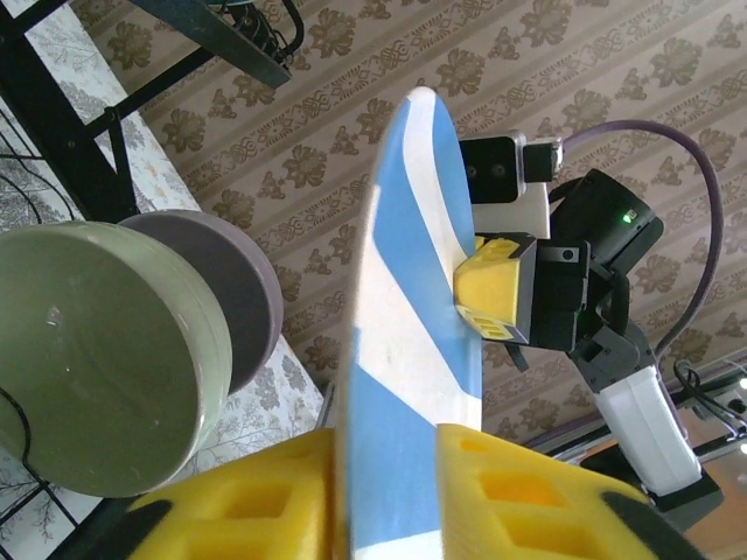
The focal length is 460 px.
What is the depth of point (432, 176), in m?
0.17
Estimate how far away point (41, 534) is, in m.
0.27
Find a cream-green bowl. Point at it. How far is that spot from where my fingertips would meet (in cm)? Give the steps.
Where the fingertips would meet: at (386, 447), depth ~ 9.4 cm
Cream-green bowl: at (114, 338), depth ~ 27.6 cm
Forward = object depth - fingertip depth = 27.6 - 9.4 = 18.2 cm
Right of the fingertips ~ -16.3 cm
Down from the fingertips ~ 0.1 cm
Total distance = sqrt(forward**2 + right**2 + down**2) = sqrt(18.2**2 + (-16.3)**2 + 0.1**2) = 24.4 cm
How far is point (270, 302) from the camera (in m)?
0.33
